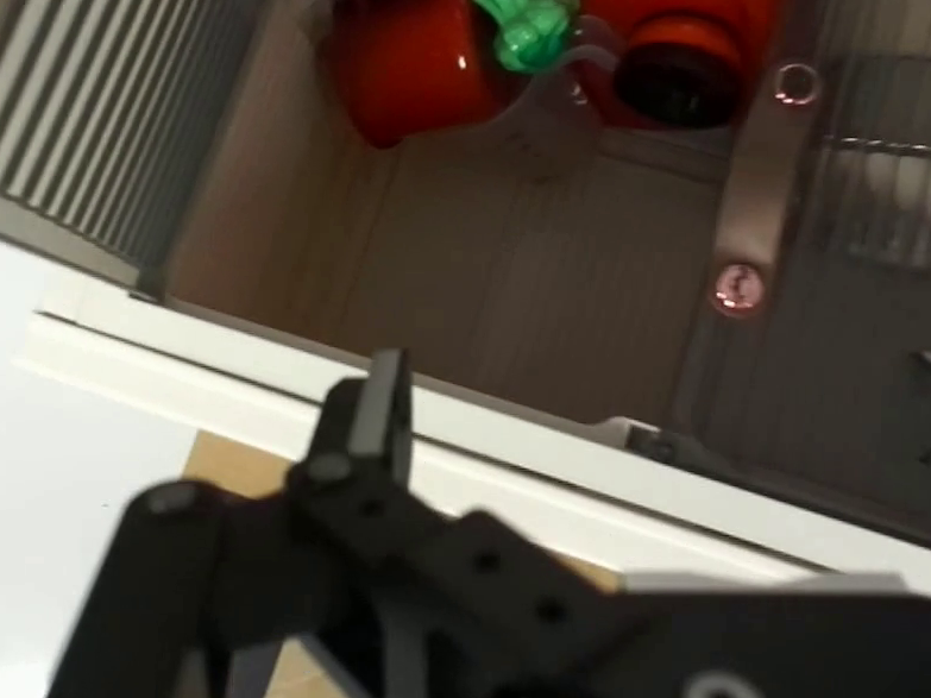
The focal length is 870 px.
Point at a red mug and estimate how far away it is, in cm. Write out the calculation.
Location: (420, 80)
Edges: (336, 93), (478, 8)
Apparent size = √((478 − 336)² + (93 − 8)²) = 165 px
Real size ≈ 9.4 cm
Distance from the camera = focal length × real size ÷ apparent size = 870 × 9.4 ÷ 165 = 49.6 cm
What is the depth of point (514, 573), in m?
0.09
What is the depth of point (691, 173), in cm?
57.5
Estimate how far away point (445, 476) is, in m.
0.30
